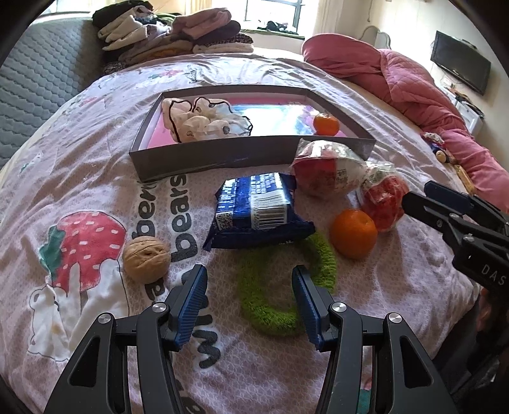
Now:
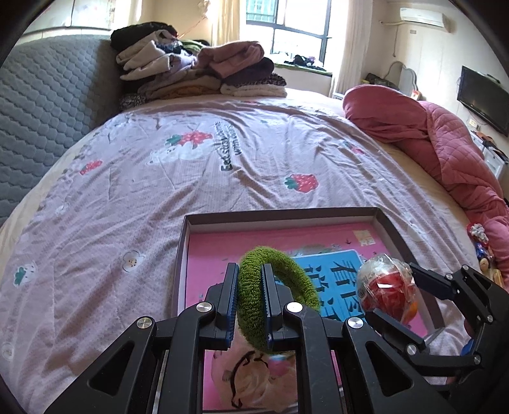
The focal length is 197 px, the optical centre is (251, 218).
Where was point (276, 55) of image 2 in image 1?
[249, 22]
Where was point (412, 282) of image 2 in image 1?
moved
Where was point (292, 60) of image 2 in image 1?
[265, 26]
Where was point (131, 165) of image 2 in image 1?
[121, 92]
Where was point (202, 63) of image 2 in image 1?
[176, 29]
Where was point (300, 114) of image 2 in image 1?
[260, 58]
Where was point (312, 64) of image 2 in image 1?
[285, 29]
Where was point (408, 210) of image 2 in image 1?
[346, 104]
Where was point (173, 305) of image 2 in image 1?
[147, 118]
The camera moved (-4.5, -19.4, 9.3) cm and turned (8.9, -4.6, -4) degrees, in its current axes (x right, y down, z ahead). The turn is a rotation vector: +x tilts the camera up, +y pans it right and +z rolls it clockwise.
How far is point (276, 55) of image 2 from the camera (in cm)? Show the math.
In image 1: (249, 22)
Lens distortion: too large to triangulate
Depth by eye ≈ 214.8 cm
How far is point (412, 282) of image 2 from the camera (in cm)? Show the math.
In image 1: it moved, so can't triangulate
Depth by eye ≈ 10.7 cm
